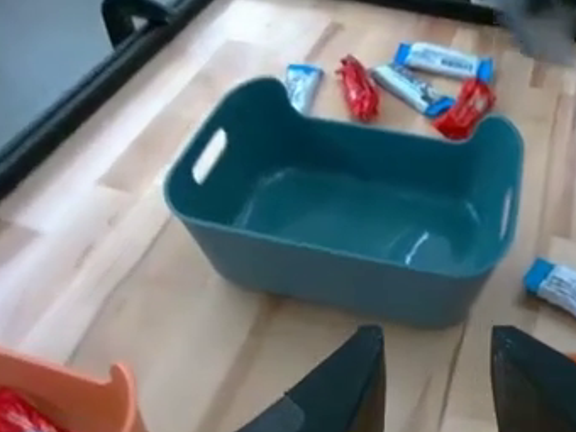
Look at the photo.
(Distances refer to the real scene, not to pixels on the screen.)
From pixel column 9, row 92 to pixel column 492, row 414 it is 215.7 cm.
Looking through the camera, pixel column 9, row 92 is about 210.4 cm away.
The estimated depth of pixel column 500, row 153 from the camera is 34.9 cm.
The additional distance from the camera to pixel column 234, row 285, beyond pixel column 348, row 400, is 30.9 cm.
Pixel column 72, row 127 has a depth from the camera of 50.7 cm.
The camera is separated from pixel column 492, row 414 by 29.6 cm.
